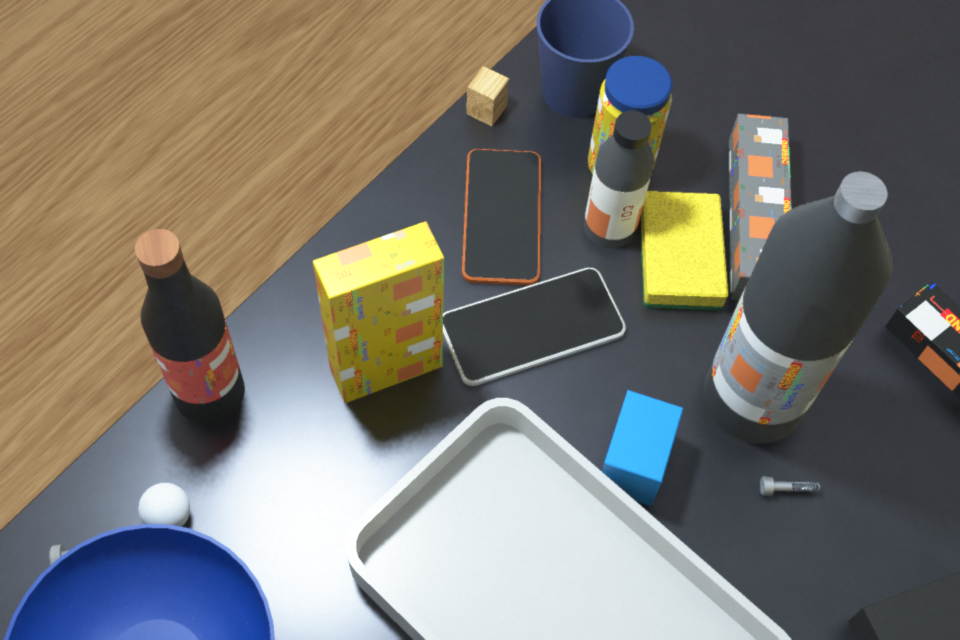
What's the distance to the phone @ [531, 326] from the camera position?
109.0 cm

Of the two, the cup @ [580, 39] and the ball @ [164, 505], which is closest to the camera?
the ball

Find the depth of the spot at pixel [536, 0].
235.6 cm

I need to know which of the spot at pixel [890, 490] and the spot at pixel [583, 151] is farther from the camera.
the spot at pixel [583, 151]

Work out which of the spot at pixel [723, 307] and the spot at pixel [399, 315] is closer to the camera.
the spot at pixel [399, 315]

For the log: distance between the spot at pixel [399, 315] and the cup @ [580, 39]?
39.6 cm

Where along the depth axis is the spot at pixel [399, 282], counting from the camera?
92.2 cm

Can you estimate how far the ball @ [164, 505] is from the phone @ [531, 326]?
34.4 cm

